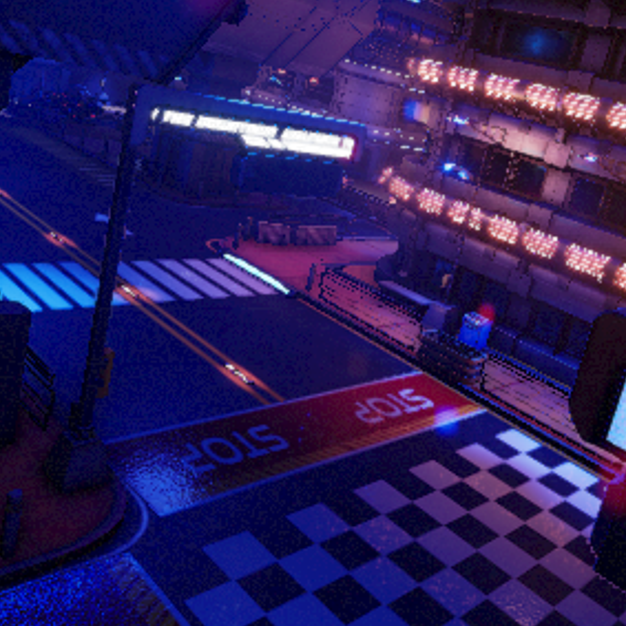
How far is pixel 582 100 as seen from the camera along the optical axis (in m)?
21.0

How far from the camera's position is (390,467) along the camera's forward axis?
16.8 meters

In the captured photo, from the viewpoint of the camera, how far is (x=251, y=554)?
13305 millimetres

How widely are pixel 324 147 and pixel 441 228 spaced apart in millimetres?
13016

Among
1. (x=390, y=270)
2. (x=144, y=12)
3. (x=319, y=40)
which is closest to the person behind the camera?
(x=144, y=12)

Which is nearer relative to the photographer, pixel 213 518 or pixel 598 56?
pixel 213 518

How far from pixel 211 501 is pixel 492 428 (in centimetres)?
862

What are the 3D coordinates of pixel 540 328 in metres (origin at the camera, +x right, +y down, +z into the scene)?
(8.27, 0.51, 24.64)

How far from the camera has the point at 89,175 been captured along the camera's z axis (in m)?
38.4

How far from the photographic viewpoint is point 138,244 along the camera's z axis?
29.0 meters

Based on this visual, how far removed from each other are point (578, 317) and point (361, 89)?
3655 cm

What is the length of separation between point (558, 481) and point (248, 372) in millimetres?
8670

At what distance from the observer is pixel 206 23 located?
12.7 m

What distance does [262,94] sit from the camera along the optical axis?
61142 mm

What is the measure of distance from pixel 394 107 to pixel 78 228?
32.9 metres

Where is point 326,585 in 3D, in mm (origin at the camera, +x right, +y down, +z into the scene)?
(348, 4619, 12862)

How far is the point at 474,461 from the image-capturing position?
17755 millimetres

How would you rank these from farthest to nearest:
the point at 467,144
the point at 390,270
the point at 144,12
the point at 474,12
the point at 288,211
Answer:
the point at 288,211 → the point at 390,270 → the point at 467,144 → the point at 474,12 → the point at 144,12

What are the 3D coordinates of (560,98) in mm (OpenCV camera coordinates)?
(8102, -7024, 21550)

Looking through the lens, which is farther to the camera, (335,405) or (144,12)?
(335,405)

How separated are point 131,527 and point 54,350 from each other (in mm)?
7205

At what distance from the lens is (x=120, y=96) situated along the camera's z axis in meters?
65.8

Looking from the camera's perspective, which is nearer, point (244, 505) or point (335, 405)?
point (244, 505)
